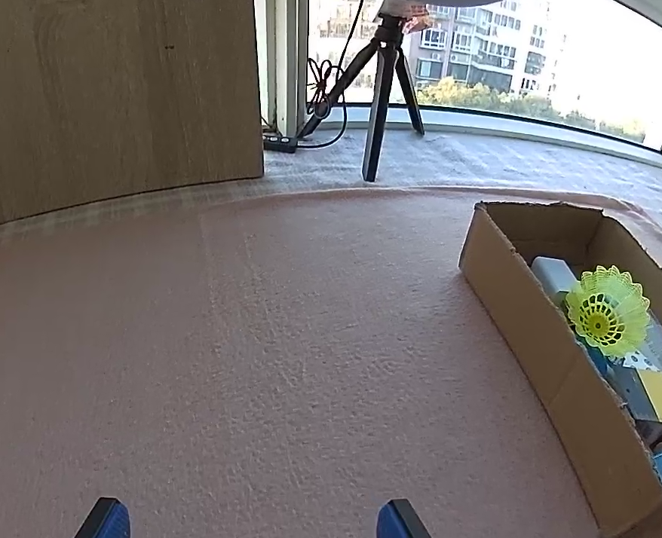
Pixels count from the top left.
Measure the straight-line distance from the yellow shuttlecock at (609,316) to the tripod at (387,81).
approx. 336 millimeters

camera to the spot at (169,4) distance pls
approx. 379 millimeters

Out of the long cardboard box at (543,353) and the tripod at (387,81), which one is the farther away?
the tripod

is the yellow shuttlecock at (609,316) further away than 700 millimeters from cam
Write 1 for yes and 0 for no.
0

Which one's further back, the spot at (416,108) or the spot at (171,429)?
the spot at (416,108)

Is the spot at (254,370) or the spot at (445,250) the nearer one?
the spot at (254,370)

